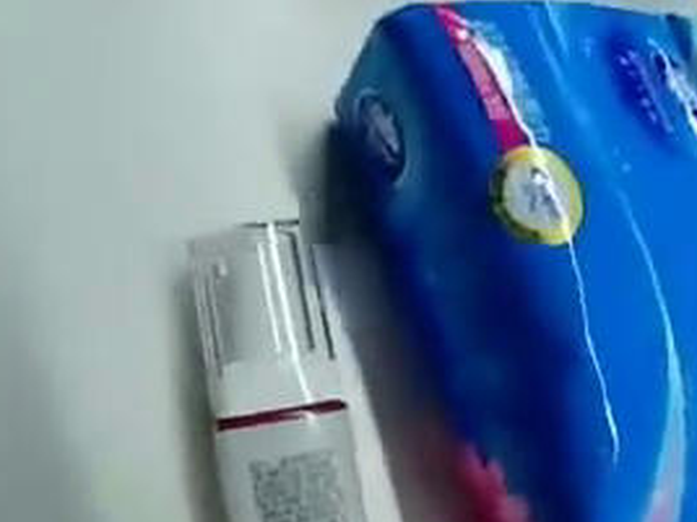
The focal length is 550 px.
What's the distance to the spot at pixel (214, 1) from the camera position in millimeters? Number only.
156
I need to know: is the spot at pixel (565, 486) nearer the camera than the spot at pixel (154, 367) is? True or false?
true
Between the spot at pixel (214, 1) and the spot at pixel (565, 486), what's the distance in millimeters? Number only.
162
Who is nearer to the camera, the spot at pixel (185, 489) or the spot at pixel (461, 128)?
spot at pixel (461, 128)
